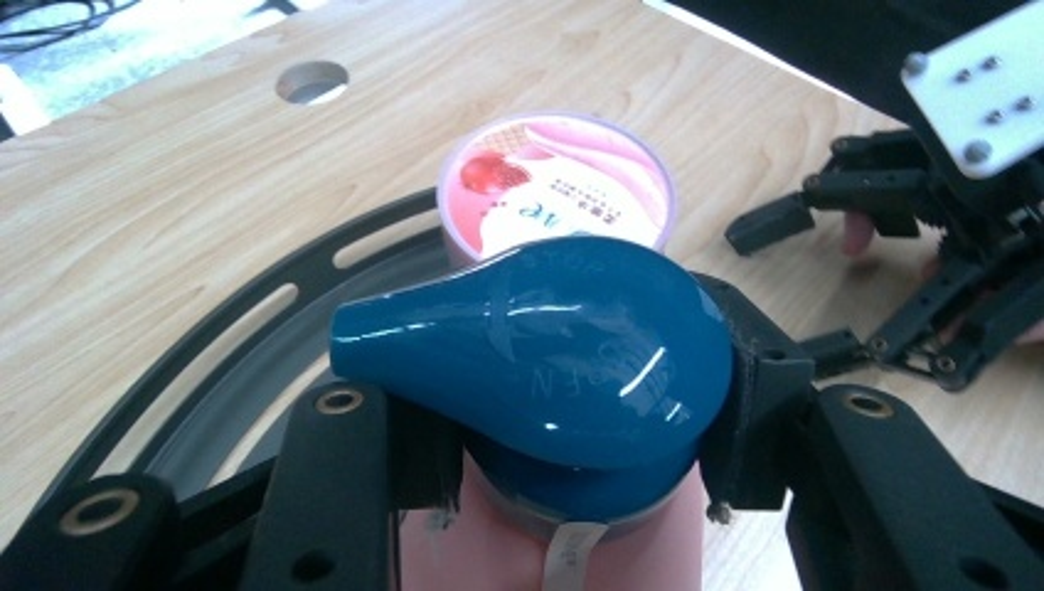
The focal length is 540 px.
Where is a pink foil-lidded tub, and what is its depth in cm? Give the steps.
Position in the image: (555, 185)
Endpoints: (436, 194), (666, 174)
Apparent size = sqrt((666 - 436)**2 + (194 - 174)**2) = 231 px
Real size ~ 9.5 cm
Depth = focal length * real size / apparent size = 540 * 9.5 / 231 = 22.2 cm
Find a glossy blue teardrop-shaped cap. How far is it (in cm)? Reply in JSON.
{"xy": [542, 358], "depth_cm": 7.4}
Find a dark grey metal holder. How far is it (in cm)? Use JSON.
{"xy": [247, 333], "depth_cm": 24.6}
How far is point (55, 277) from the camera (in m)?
0.277
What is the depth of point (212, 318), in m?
0.219
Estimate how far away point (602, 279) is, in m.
0.079
